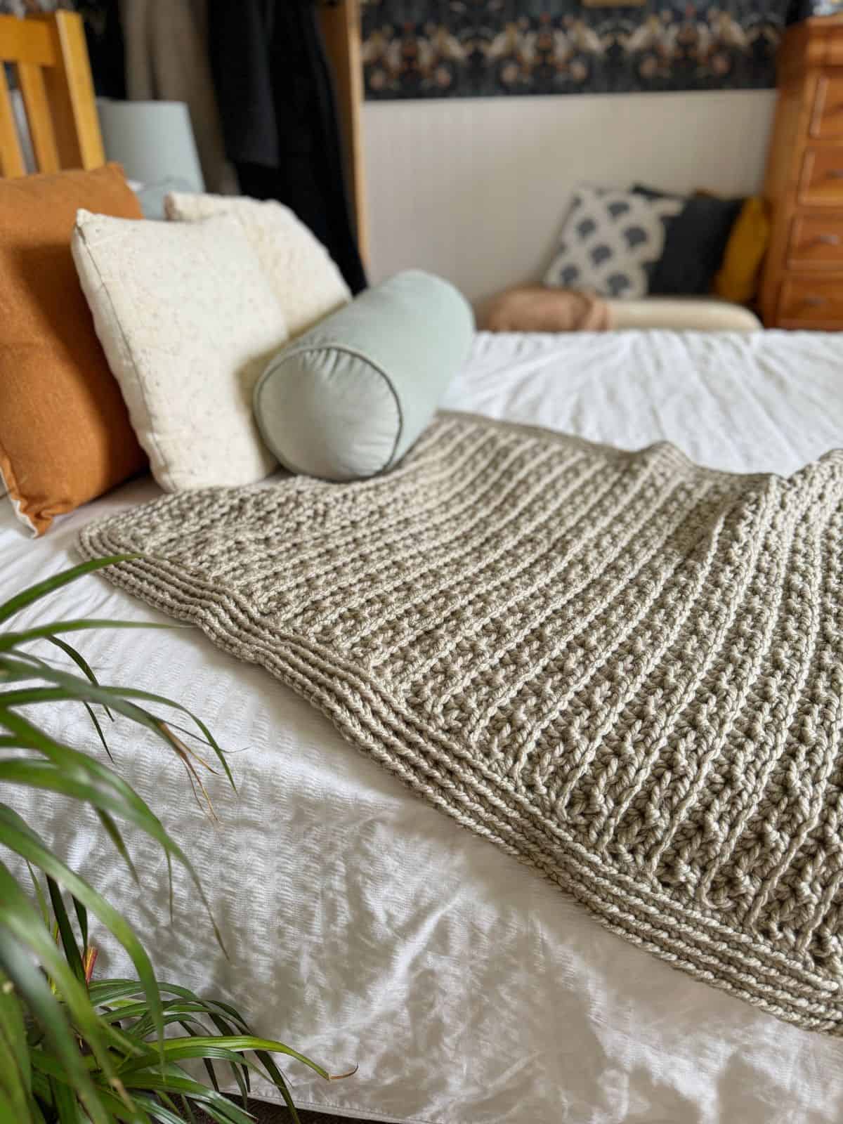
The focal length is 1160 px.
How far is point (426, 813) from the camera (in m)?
1.518
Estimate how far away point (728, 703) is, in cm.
152.4
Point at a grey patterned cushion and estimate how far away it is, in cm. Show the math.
Pixel: (612, 242)
Endpoints: (551, 286), (674, 197)
Apparent size = √((674 − 551)² + (286 − 197)²) = 152 px
True size ≈ 48.5 cm
Distance from the camera = focal length × true size ÷ apparent size = 1160 × 48.5 ÷ 152 = 370.1 cm
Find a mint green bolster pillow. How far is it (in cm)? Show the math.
Pixel: (364, 378)
Endpoints: (277, 456), (461, 295)
Apparent size = √((461 − 277)² + (456 − 295)²) = 244 px
True size ≈ 40.6 cm
Distance from the camera = focal length × true size ÷ apparent size = 1160 × 40.6 ÷ 244 = 193.0 cm
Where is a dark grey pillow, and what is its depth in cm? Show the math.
Pixel: (693, 244)
Endpoints: (671, 296), (711, 196)
Apparent size = √((711 − 671)² + (296 − 196)²) = 108 px
True size ≈ 33.5 cm
Distance from the camera = focal length × true size ÷ apparent size = 1160 × 33.5 ÷ 108 = 359.8 cm
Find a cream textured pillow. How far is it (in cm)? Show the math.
Pixel: (183, 341)
Endpoints: (145, 222), (228, 485)
Apparent size = √((228 − 145)² + (485 − 222)²) = 276 px
True size ≈ 44.6 cm
Distance from the camera = focal length × true size ÷ apparent size = 1160 × 44.6 ÷ 276 = 187.4 cm
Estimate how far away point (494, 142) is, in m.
3.795
